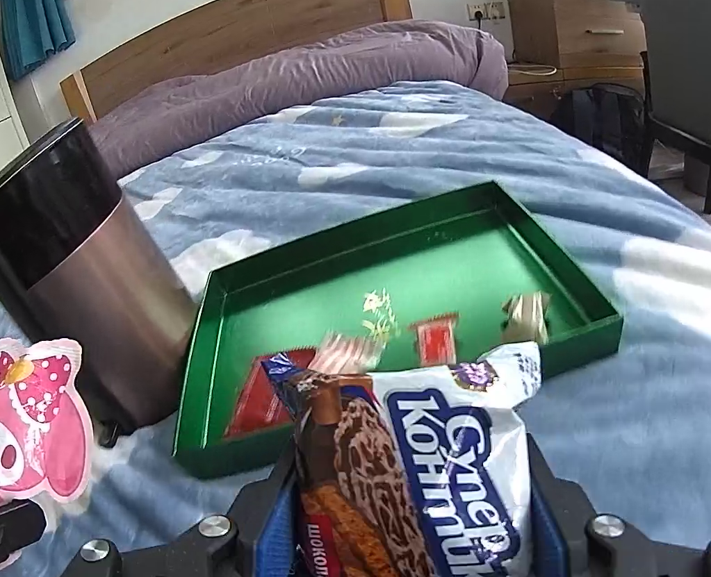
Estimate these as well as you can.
Which is closer to where the photo was taken from, the surface at (270,72) or the pale crumpled wrapper at (527,312)?
The pale crumpled wrapper at (527,312).
Which is closer to where the photo was taken from, the white-and-blue biscuit pack at (416,479) or the red flat packet at (256,403)?
The white-and-blue biscuit pack.
Which is closer to where the photo was taken from, the blue cloud blanket at (701,423) or the small red candy at (438,340)?
The blue cloud blanket.
Which is closer to where the photo was taken from, the pink-striped wrapper at (343,350) or the surface at (254,16)?
The pink-striped wrapper at (343,350).
Which is closer to where the photo was taken from, the surface at (563,499) or the surface at (479,26)?
The surface at (563,499).
Which is closer to where the photo was taken from, the surface at (420,421) or the surface at (191,50)?
The surface at (420,421).
